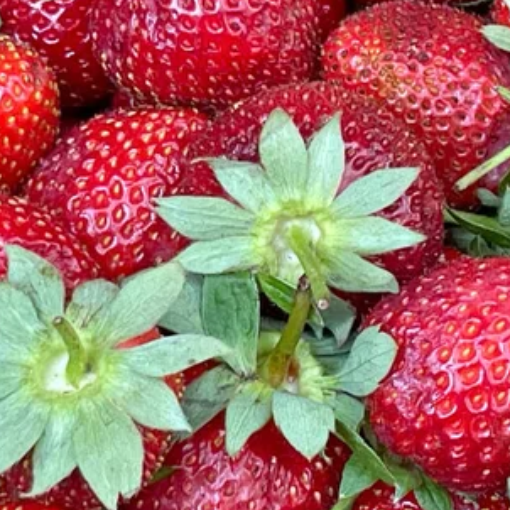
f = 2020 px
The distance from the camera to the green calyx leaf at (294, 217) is 291 mm.
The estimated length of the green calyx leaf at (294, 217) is 38 mm.
